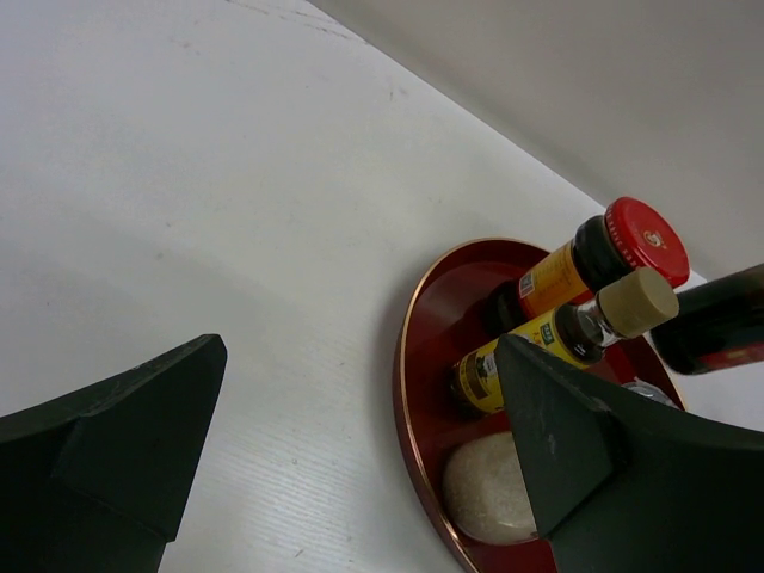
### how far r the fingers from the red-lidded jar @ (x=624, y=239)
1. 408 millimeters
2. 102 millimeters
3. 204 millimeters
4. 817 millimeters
3. 204 millimeters

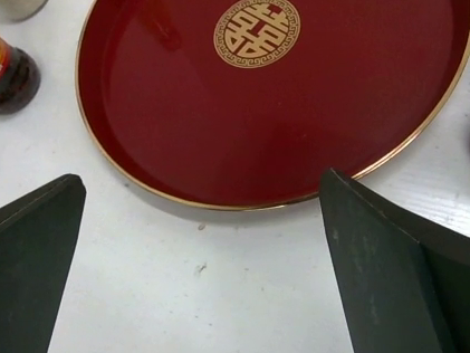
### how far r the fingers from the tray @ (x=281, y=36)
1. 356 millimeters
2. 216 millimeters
2. 216 millimeters

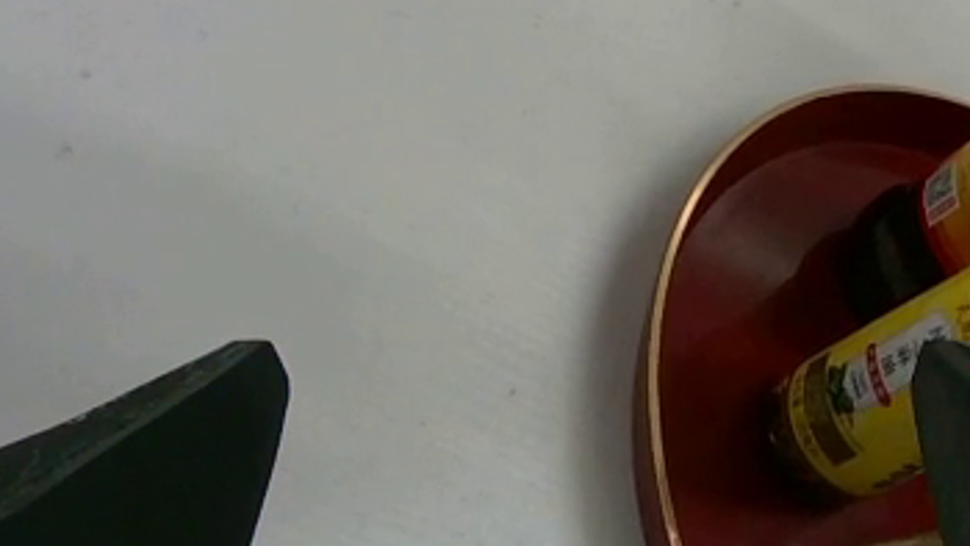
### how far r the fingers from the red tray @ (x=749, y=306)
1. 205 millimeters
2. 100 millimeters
1. 205 millimeters

